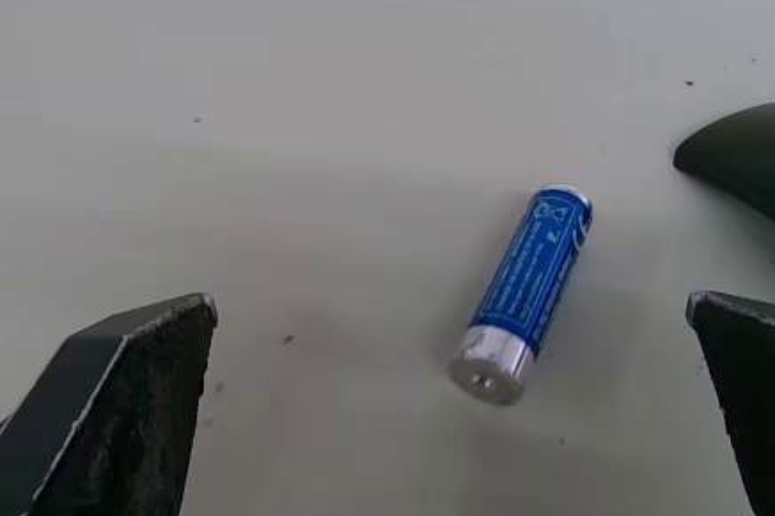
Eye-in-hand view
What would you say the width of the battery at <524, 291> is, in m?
0.013 m

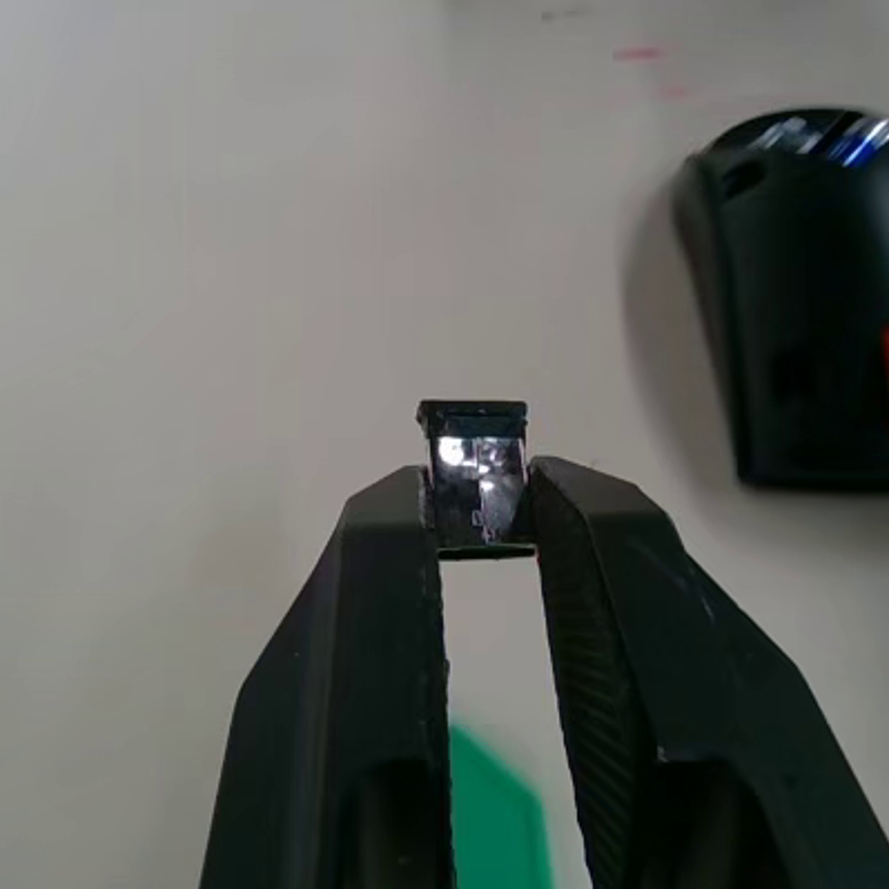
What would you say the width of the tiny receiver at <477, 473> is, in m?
0.011 m

